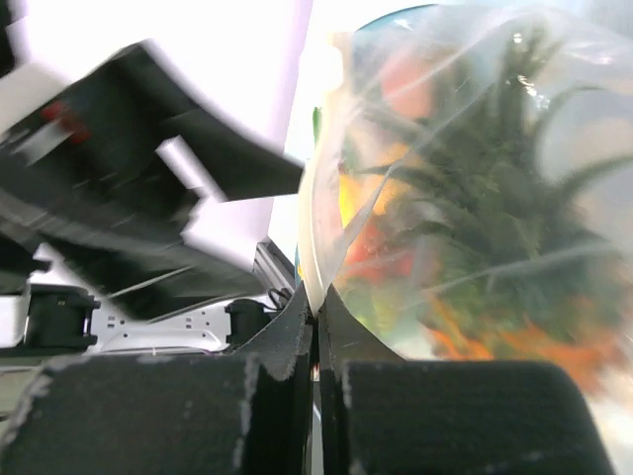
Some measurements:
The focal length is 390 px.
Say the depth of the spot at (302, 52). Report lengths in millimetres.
802 millimeters
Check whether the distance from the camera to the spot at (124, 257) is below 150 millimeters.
no
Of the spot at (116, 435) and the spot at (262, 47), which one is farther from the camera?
the spot at (262, 47)
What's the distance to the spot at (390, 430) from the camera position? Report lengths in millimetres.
31 millimeters
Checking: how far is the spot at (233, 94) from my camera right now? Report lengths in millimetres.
810 millimeters
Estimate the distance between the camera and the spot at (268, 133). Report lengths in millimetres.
869 millimeters
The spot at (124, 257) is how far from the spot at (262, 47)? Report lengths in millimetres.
732 millimeters
